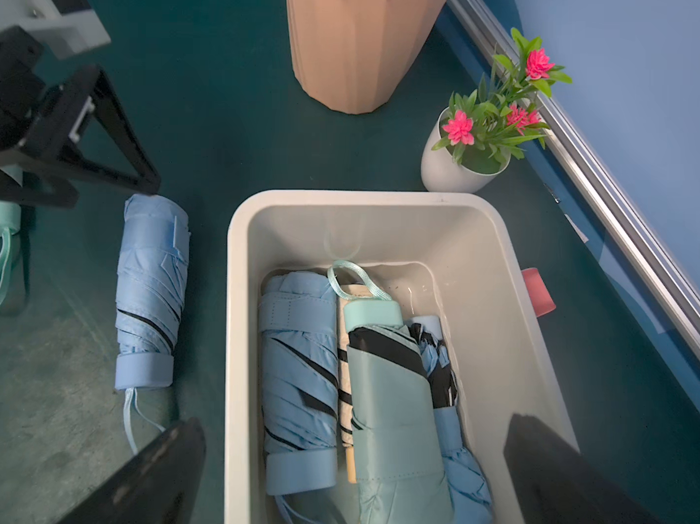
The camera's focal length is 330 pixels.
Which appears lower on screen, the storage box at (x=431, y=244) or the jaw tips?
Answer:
the jaw tips
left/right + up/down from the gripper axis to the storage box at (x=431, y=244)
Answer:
right: 0.073 m / down: 0.048 m
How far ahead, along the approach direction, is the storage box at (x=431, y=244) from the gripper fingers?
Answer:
0.236 m
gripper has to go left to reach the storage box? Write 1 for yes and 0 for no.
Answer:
0
